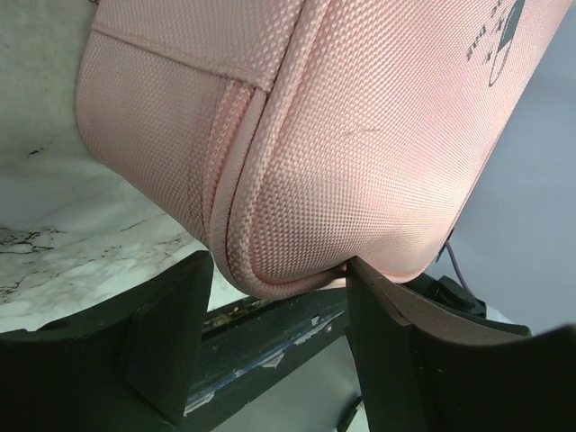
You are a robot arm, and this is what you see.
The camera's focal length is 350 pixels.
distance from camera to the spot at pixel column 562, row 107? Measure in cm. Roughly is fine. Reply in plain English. From the lens, the spot at pixel column 562, row 107 is about 66 cm away.
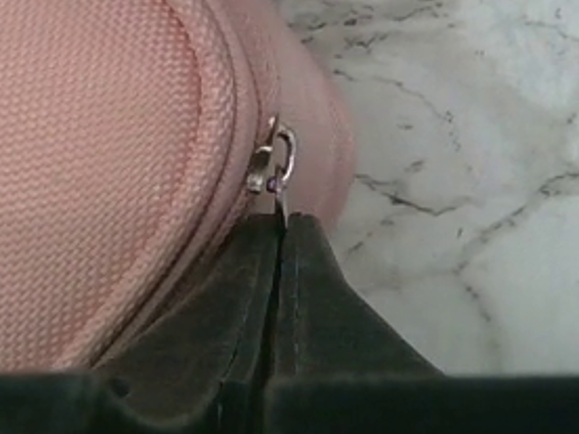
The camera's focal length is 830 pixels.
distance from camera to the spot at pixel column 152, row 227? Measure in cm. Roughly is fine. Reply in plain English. From the lens, the spot at pixel column 152, row 227 is about 13 cm away.
